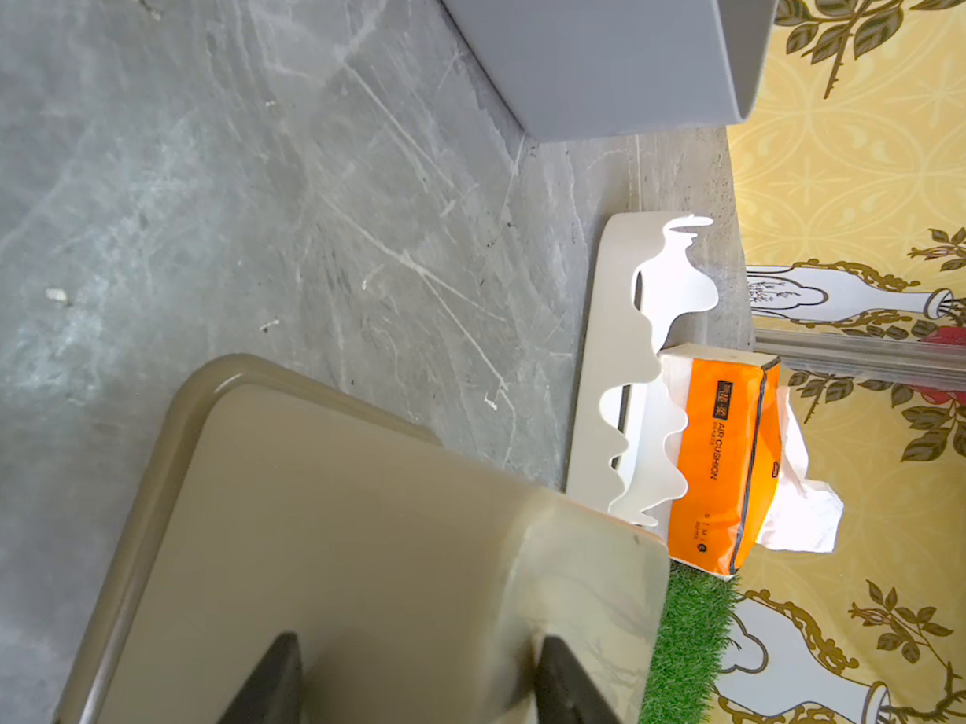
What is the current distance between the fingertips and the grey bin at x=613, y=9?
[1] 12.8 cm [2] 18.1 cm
2

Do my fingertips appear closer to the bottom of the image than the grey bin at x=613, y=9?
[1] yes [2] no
1

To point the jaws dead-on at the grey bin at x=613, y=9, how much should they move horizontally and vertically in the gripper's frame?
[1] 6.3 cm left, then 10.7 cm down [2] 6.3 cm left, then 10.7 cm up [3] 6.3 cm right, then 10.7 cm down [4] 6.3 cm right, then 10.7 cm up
4

